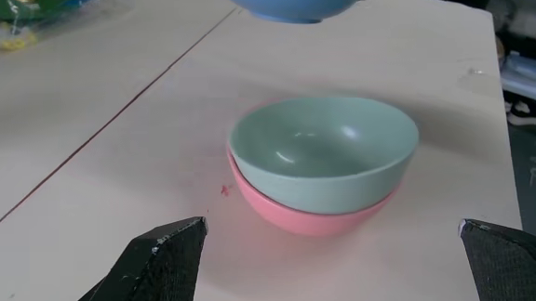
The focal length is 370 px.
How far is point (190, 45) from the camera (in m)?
0.421
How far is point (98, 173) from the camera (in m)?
0.278
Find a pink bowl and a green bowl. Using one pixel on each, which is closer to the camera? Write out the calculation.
Pink bowl: pixel (299, 222), depth ≈ 22.9 cm
Green bowl: pixel (321, 155), depth ≈ 31.0 cm
Compare the depths: 22.9 < 31.0
Answer: pink bowl
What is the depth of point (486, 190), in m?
0.321
